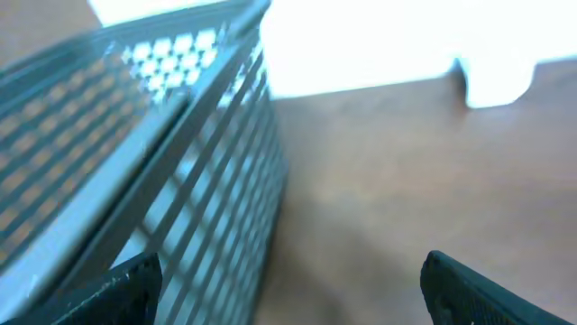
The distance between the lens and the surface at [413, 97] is 24 inches.
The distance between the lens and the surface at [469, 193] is 16 inches.
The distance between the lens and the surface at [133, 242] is 5 inches.
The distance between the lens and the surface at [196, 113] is 7 inches.
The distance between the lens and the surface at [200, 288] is 8 inches.
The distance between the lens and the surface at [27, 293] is 3 inches.
